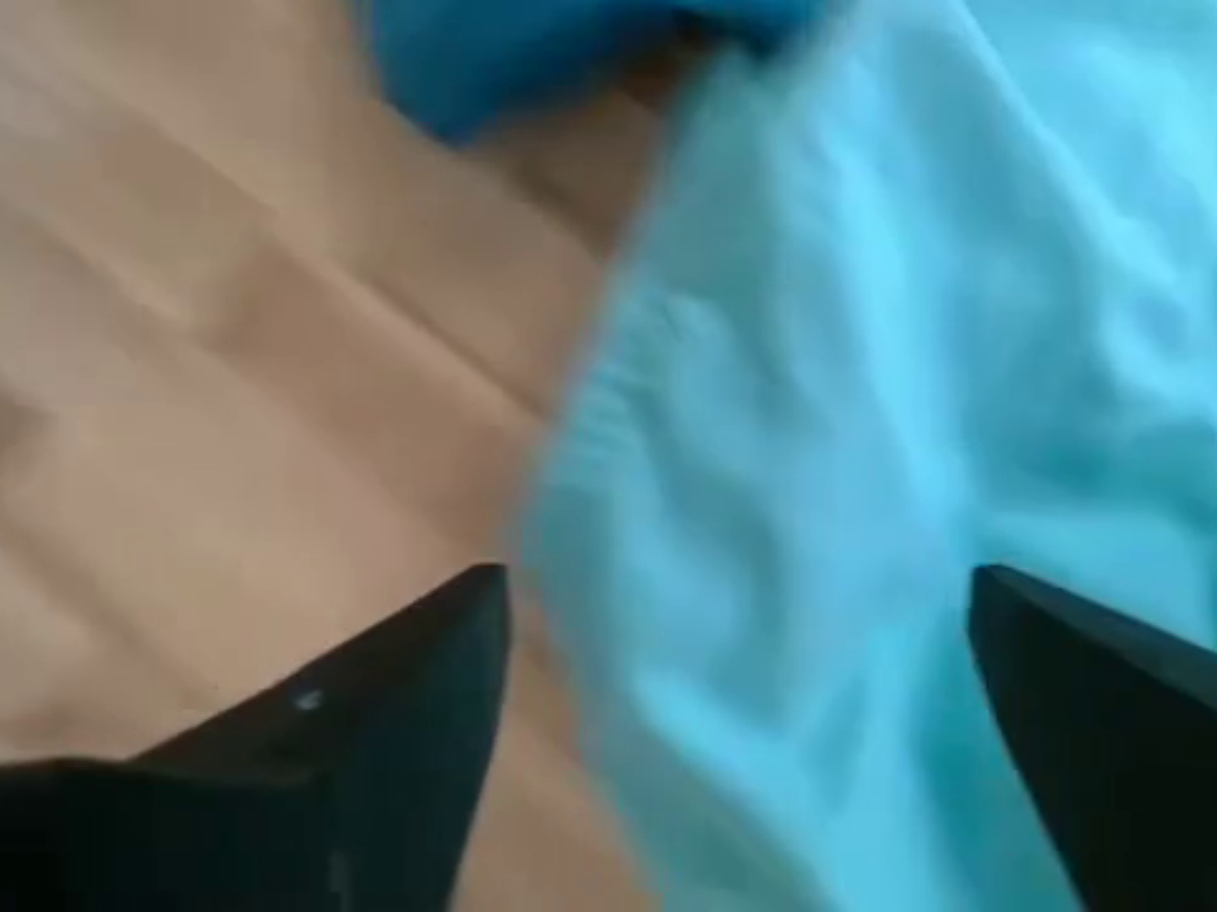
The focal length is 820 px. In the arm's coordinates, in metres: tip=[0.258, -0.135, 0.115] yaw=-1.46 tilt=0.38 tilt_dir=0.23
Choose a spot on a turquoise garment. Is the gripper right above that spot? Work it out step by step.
Turquoise garment: at (870, 507)
Going straight down, the gripper lands at: (742, 557)
Gap right in the picture: about 0.026 m
Gap up in the picture: about 0.010 m
Picture right, in the arm's axes = (cos(yaw), sin(yaw)) = (cos(-1.46), sin(-1.46)) = (0.111, -0.994)
Picture up, in the arm's axes = (-sin(yaw), cos(yaw)) = (0.994, 0.111)
Move = gap right * picture right + gap up * picture up = 0.026 * (0.111, -0.994) + 0.010 * (0.994, 0.111) = (0.013, -0.025) m
Goal = tip + move = (0.258, -0.135) + (0.013, -0.025) = (0.271, -0.160) m
Length of the move = sqrt(0.013^2 + (-0.025)^2) = 0.028 m
Lined up (within 0.02 m)? 0.028 >= 0.02, so no
